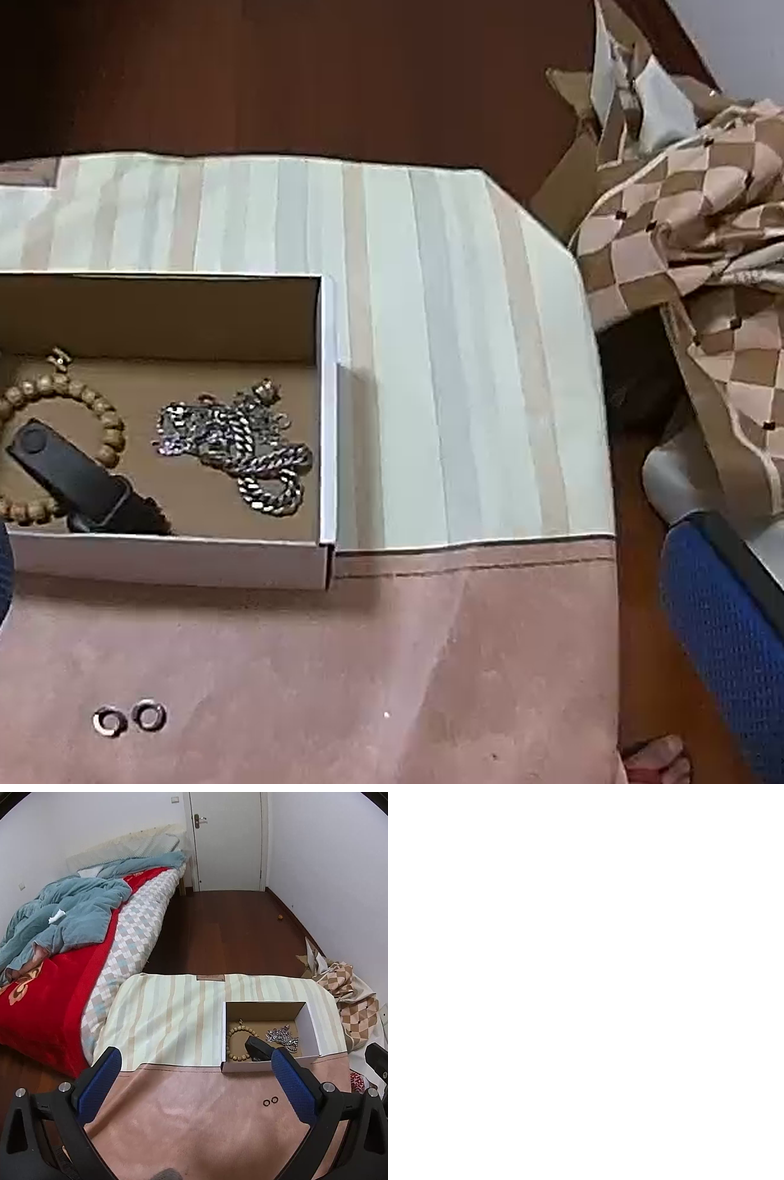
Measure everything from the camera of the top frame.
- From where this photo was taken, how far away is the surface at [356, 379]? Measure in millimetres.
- 393 mm.
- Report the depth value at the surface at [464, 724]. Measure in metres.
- 0.319 m.
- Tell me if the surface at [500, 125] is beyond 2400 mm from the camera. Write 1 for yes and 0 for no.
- 0
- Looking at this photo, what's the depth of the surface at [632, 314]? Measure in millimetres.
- 675 mm.
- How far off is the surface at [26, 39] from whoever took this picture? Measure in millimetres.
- 1159 mm.
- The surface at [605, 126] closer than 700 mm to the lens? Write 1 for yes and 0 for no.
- 0
